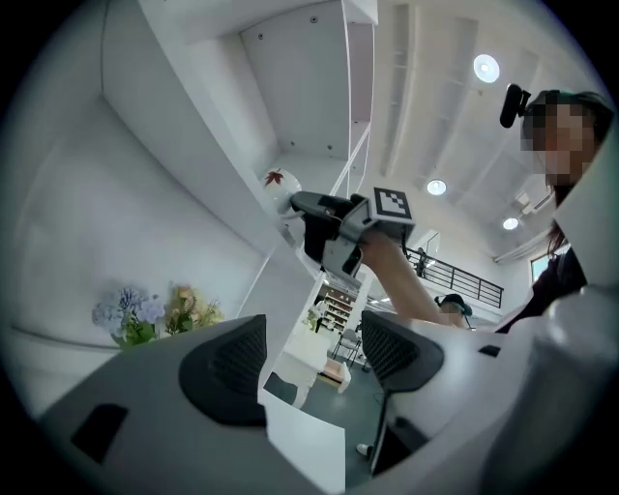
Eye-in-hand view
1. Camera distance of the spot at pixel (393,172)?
4.690 m
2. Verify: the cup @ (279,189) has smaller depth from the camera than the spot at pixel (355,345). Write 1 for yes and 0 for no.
1
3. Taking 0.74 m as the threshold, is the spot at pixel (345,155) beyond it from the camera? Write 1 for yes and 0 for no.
0
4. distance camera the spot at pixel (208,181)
0.157 m
